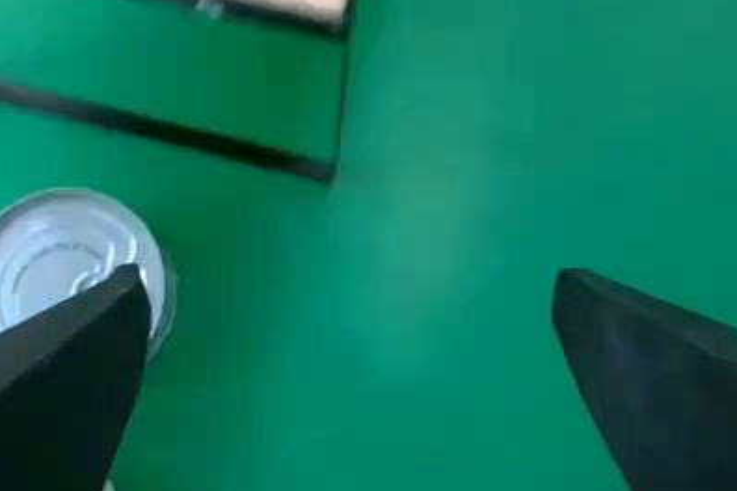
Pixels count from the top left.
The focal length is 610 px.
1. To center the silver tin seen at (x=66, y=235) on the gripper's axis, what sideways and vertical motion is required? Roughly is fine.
Shift 11 cm left and 5 cm down.
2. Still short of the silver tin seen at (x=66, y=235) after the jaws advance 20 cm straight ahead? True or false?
False
